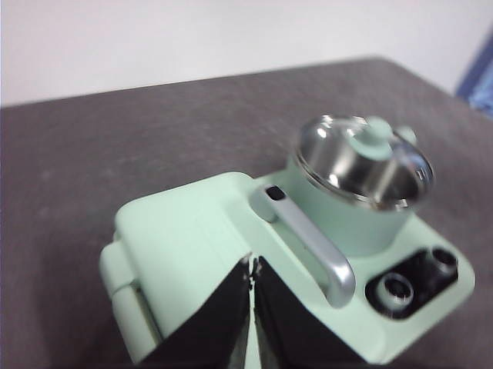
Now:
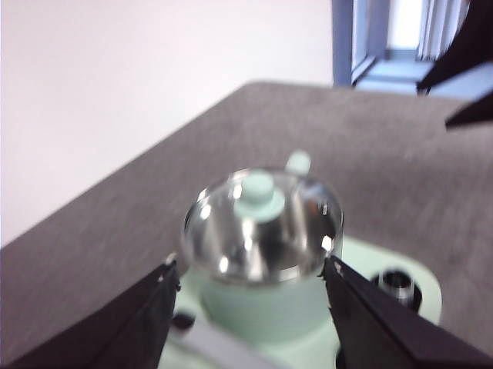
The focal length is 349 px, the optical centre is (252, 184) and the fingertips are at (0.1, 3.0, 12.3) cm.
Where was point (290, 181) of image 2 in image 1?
[397, 142]
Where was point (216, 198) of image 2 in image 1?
[335, 127]
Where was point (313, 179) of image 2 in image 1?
[418, 149]
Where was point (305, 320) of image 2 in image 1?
[360, 243]
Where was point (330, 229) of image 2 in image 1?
[411, 194]
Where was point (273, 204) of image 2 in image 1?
[380, 149]
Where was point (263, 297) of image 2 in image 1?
[340, 205]
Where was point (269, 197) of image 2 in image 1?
[381, 142]
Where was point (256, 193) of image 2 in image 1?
[373, 134]
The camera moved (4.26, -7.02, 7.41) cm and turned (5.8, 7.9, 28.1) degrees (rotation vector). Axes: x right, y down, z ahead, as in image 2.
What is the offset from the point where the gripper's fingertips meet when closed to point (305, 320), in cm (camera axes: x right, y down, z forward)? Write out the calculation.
Match in image 1: (360, 243)
Lens distortion: small
Corrected for the turn = (360, 243) rotated by (-5.8, -7.9, -28.1) degrees = (335, 230)
Shift in y = 230 - 320 = -90 px
Pixels from centre = 230 - 184 = 46 px
Depth = (focal length · move down - pixels from centre · move ahead) / shift = (349 · (-7.02) - 46 · 7.41) / (-90) = (-2449.98 - 340.86) / (-90) = -2790.84 / (-90) = 31.0 cm
Right of the camera = (x - centre x) · depth / focal length = (305 - 252) · 31.0 / 349 = 4.7 cm
Down from the camera = (y - centre y) · depth / focal length = (320 - 184) · 31.0 / 349 = 12.1 cm
Offset = (right, down, depth) - fingertips = (4.7, 12.1, 31.0) - (0.1, 3.0, 12.3) = (4.6, 9.1, 18.7) cm
Between the fingers? no
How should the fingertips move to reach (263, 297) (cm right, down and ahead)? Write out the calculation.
Match in image 1: (340, 205)
Lens distortion: small
Corrected for the turn = (340, 205) rotated by (-5.8, -7.9, -28.1) degrees = (300, 207)
Shift in y = 207 - 297 = -90 px
Pixels from centre = 207 - 184 = 23 px
Depth = (focal length · move down - pixels from centre · move ahead) / shift = (349 · (-7.02) - 23 · 7.41) / (-90) = (-2449.98 - 170.43) / (-90) = -2620.41 / (-90) = 29.1 cm
Right of the camera = (x - centre x) · depth / focal length = (263 - 252) · 29.1 / 349 = 0.9 cm
Down from the camera = (y - centre y) · depth / focal length = (297 - 184) · 29.1 / 349 = 9.4 cm
Offset = (right, down, depth) - fingertips = (0.9, 9.4, 29.1) - (0.1, 3.0, 12.3) = (0.8, 6.4, 16.8) cm
Between the fingers? no
